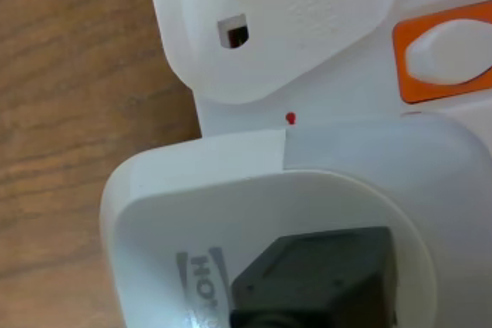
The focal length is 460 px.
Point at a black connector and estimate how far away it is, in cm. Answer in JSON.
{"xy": [310, 296], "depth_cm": 4.2}
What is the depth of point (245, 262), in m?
0.072
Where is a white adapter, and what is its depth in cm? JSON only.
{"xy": [232, 219], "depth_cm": 7.1}
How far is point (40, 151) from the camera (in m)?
0.157
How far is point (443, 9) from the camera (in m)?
0.083
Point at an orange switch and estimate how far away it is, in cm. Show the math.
Pixel: (458, 48)
Edge pixels: (448, 10), (464, 92)
Size in pixels = √((464 - 448)² + (92 - 10)²) = 84 px
Physical size ≈ 1.5 cm
Distance from the camera = focal length × physical size / size in pixels = 460 × 1.5 / 84 = 8.2 cm
